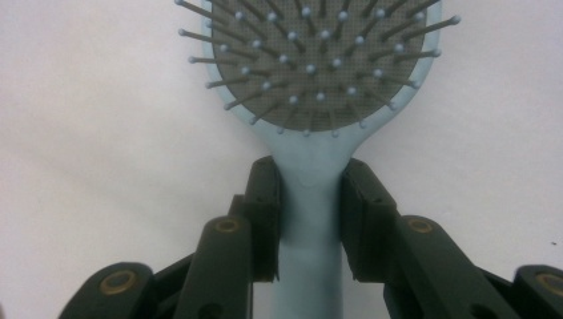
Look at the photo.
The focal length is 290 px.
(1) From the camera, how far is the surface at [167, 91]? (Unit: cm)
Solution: Approximately 13.8 cm
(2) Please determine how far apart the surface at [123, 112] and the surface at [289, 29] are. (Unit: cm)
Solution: Approximately 10.1 cm
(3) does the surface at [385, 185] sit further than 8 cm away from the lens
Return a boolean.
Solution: True
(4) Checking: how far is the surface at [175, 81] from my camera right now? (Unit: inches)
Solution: Approximately 5.4 in
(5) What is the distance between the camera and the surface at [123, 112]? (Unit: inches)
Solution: Approximately 5.5 in
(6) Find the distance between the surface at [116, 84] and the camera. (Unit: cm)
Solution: Approximately 13.9 cm
